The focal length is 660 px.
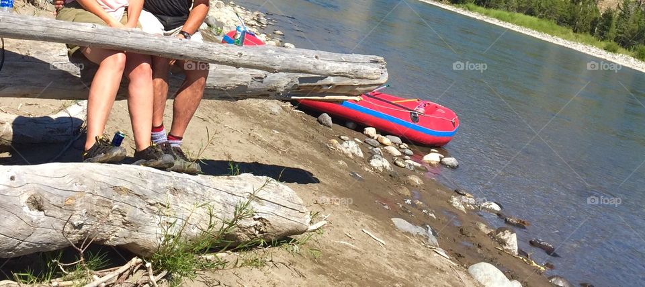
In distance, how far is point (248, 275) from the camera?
4344mm

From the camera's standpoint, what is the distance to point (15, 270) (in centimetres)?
365

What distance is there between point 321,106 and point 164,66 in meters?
6.51

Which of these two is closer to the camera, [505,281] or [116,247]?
[116,247]

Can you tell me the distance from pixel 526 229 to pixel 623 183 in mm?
5201

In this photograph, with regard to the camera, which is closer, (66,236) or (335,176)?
(66,236)

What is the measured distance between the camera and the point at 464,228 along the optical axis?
8328 millimetres

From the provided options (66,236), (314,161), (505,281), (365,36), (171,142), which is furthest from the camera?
(365,36)

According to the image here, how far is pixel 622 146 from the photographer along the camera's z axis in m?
16.8

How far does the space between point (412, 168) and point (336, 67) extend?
189 inches

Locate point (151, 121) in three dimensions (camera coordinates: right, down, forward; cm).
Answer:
(-116, -15, 446)

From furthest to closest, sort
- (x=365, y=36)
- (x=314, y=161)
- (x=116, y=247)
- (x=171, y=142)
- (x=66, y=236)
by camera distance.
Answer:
(x=365, y=36) > (x=314, y=161) > (x=171, y=142) > (x=116, y=247) > (x=66, y=236)

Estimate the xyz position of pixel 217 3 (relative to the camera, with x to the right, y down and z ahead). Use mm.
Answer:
(-3040, -4060, 19062)

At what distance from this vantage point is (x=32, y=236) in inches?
131

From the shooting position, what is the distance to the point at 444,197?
30.7 feet

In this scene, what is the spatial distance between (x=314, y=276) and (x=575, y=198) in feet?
26.6

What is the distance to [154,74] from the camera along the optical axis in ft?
14.7

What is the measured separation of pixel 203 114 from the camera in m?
7.29

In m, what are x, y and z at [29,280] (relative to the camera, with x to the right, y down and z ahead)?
(-1.56, 0.73, 3.51)

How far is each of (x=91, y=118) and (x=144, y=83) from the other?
43 centimetres

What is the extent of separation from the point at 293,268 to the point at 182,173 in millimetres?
1020

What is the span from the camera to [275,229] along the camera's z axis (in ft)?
15.2

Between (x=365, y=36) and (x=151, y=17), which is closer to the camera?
(x=151, y=17)
